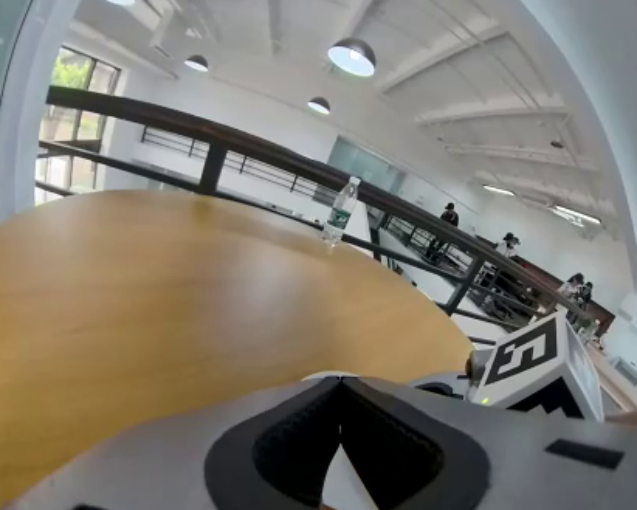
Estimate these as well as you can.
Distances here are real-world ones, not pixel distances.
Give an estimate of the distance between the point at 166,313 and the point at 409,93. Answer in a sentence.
The actual distance between the point at 166,313 and the point at 409,93 is close to 6.4 m.
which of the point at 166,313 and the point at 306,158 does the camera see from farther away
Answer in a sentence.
Given the point at 166,313 and the point at 306,158, the farther one from the lens is the point at 306,158.
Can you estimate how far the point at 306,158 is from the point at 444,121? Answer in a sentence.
Between the point at 444,121 and the point at 306,158, the distance is 6.0 m.
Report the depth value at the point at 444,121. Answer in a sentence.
Along the camera's viewing axis, the point at 444,121 is 4.9 m out.
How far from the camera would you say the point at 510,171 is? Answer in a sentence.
From where the picture was taken, the point at 510,171 is about 5.0 m away.
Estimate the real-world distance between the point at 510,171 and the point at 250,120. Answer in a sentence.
Measured point to point, the point at 510,171 and the point at 250,120 are 7.0 m apart.
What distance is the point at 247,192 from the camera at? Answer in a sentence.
The distance from the camera to the point at 247,192 comes out to 5.3 m.
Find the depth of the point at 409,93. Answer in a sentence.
From the viewpoint of this photo, the point at 409,93 is 4.7 m away.
